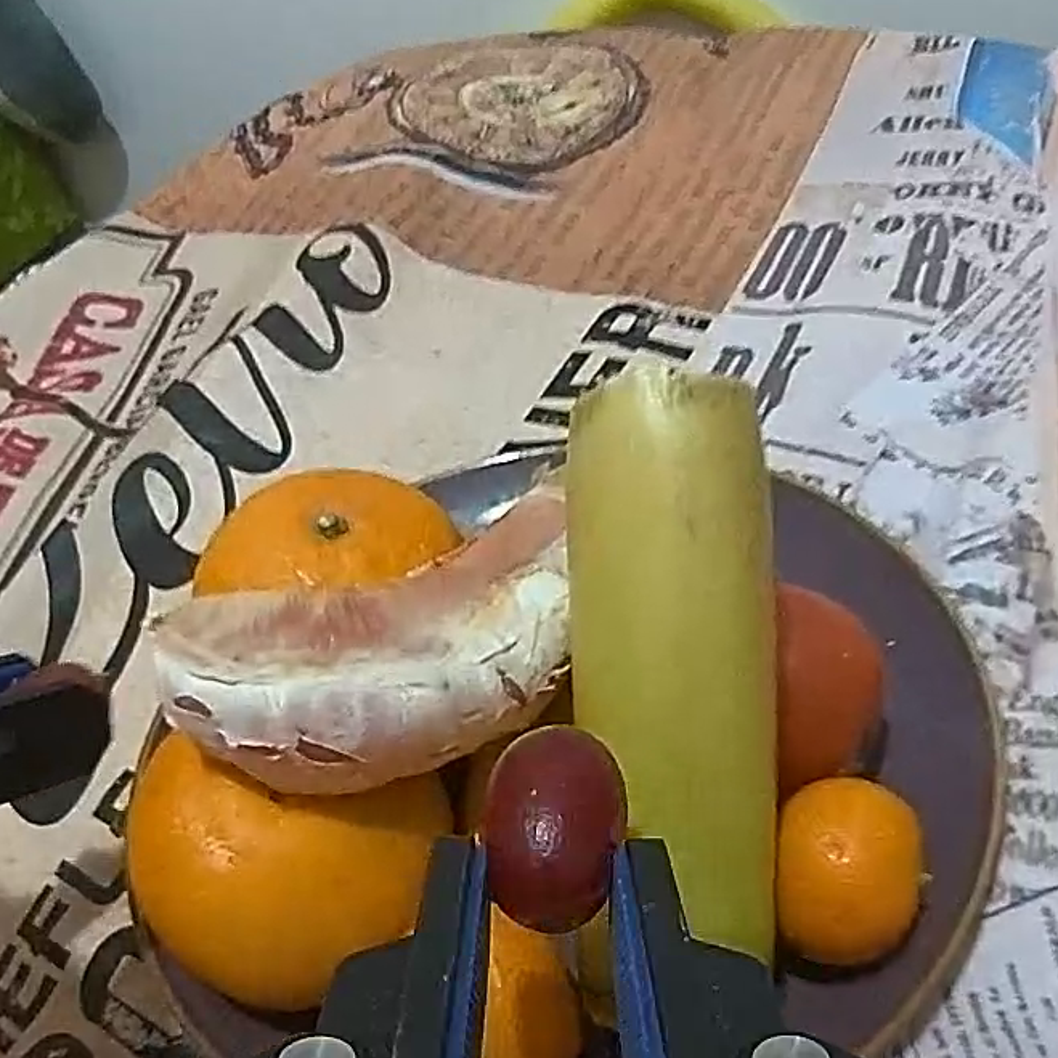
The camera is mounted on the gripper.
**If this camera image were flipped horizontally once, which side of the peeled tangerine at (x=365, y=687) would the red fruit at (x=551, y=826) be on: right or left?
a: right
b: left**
b: left

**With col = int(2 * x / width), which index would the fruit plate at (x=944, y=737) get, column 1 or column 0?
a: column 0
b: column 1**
b: column 1

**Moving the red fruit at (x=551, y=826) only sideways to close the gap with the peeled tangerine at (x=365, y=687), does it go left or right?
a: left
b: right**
a: left

